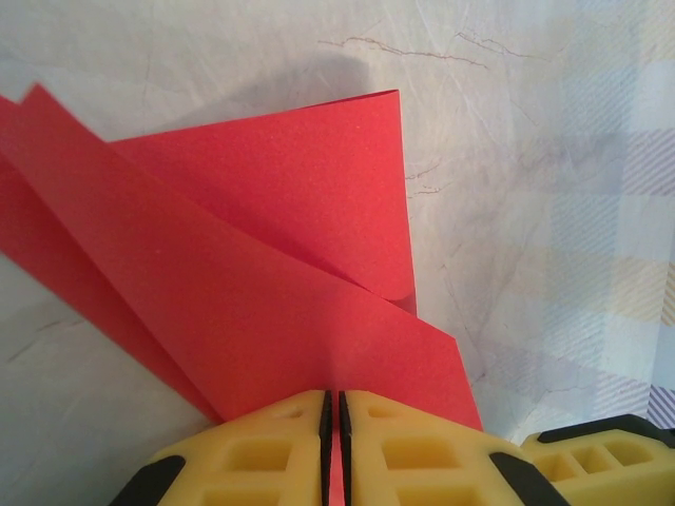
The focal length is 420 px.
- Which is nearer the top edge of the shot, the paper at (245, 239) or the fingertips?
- the paper at (245, 239)
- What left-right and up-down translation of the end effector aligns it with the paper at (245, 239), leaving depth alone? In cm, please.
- 1.6 centimetres left, 4.2 centimetres up
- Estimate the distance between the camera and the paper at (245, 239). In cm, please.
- 7.4 centimetres
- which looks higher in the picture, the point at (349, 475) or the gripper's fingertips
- the gripper's fingertips
